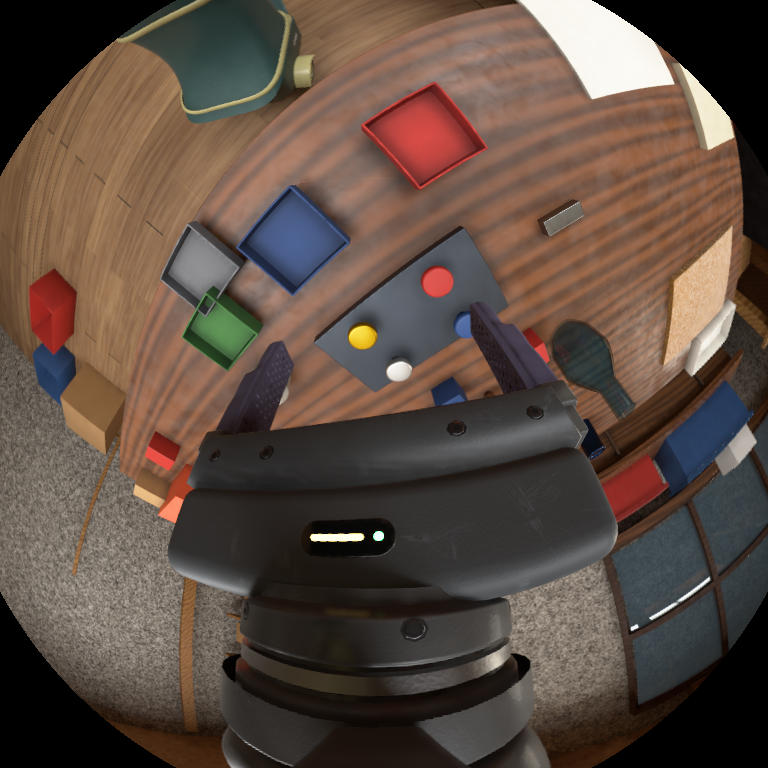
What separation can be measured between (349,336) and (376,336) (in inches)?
1.38

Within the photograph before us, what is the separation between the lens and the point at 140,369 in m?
0.391

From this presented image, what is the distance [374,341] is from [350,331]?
3.5 cm

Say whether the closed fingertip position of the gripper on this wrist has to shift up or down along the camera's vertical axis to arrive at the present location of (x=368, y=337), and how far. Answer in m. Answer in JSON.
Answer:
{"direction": "up", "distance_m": 0.032}

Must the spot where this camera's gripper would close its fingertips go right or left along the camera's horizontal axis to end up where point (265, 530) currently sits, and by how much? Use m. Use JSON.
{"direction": "left", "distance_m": 0.021}

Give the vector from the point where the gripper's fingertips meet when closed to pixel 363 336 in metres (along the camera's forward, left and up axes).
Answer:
(0.187, 0.022, 0.033)

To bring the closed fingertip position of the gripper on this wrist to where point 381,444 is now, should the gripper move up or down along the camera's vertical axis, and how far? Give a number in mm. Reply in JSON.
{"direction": "down", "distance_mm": 43}

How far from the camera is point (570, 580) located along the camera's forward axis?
4.220 feet

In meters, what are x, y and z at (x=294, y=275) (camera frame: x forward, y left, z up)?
(0.312, 0.117, 0.142)

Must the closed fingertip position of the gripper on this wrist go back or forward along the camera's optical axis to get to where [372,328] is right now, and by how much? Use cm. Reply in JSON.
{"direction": "forward", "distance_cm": 18.2}

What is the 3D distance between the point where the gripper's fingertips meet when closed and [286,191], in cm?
21.7

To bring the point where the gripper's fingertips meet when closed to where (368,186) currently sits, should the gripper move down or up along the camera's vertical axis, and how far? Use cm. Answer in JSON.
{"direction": "up", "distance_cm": 20.7}

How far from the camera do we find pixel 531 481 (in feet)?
0.145

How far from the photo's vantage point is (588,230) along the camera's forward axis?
0.280m

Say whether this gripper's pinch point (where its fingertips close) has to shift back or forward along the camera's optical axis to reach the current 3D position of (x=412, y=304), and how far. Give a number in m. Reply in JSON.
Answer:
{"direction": "forward", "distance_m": 0.191}

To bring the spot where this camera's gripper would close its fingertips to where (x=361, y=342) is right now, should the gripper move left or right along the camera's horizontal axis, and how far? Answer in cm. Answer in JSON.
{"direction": "left", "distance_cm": 2.5}

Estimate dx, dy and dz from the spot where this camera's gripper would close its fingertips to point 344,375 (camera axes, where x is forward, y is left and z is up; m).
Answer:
(0.303, 0.064, -0.014)

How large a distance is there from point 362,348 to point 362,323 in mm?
36

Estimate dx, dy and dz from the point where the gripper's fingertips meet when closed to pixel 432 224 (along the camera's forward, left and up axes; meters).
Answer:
(0.141, -0.067, 0.176)

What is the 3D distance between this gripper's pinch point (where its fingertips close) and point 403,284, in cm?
19.9
